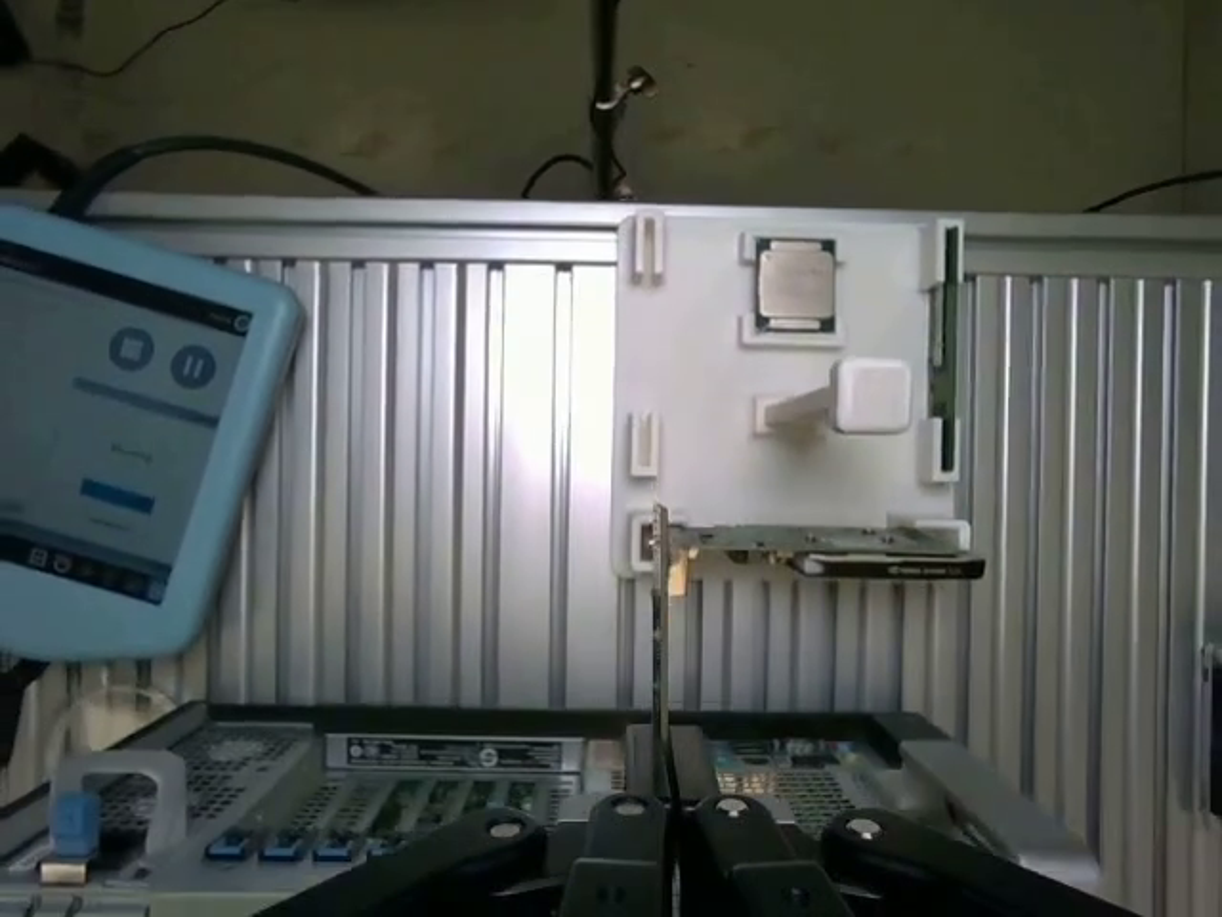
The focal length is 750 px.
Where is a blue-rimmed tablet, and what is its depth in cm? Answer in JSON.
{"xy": [115, 440], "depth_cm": 40.2}
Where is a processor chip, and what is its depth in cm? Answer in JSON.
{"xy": [793, 285], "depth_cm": 41.8}
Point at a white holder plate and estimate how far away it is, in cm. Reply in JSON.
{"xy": [697, 383], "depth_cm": 43.0}
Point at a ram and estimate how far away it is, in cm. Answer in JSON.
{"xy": [946, 335], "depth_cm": 41.5}
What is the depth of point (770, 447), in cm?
42.9
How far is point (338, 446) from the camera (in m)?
0.43
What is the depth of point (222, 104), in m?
1.29
